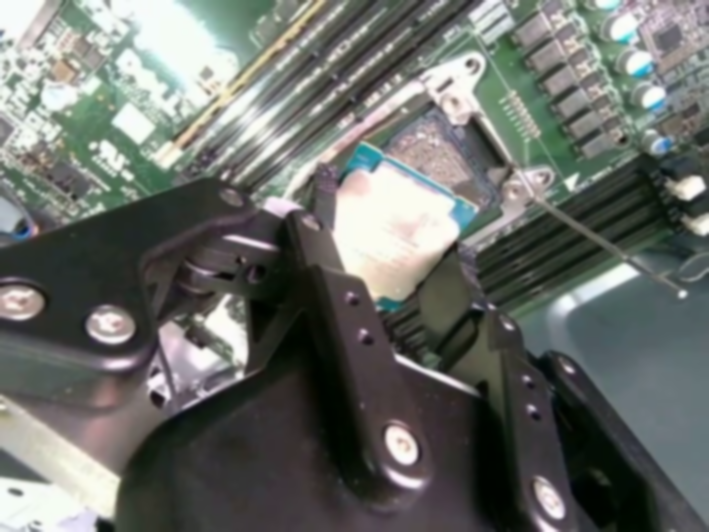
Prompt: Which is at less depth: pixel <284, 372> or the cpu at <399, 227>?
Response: pixel <284, 372>

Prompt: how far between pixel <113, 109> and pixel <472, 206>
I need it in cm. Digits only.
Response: 14

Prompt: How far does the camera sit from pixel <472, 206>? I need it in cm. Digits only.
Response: 14

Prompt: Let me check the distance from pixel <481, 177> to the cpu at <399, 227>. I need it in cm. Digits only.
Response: 6

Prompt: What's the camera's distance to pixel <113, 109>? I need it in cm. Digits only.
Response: 17

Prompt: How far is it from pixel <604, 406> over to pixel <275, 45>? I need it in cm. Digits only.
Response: 15

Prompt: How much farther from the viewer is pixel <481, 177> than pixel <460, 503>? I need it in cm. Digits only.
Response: 11

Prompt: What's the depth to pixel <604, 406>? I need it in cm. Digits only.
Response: 10

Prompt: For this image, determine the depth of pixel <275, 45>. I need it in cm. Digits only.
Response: 16

